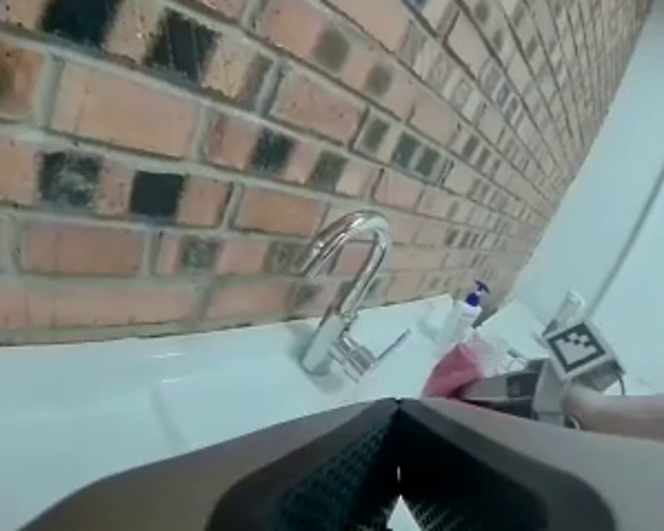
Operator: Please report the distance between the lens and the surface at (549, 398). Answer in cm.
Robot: 29.6 cm.
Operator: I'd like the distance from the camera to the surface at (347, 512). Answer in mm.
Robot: 84 mm.
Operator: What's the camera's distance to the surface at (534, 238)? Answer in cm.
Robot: 131.6 cm.
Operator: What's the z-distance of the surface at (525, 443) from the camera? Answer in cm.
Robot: 6.9 cm.
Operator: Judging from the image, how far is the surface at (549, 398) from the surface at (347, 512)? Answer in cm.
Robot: 31.5 cm.
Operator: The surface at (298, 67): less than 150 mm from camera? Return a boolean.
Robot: False
